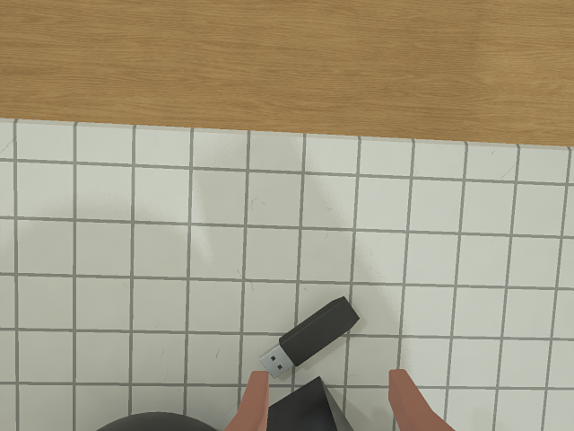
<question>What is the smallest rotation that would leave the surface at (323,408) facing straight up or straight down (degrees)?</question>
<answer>90</answer>
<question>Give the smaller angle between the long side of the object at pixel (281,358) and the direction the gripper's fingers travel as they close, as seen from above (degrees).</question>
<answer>34</answer>
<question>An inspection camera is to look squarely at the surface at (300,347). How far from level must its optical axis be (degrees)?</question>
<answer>90</answer>
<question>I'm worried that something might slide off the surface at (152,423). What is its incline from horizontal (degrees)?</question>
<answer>81</answer>
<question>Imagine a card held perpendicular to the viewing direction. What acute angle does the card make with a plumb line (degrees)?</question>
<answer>83</answer>
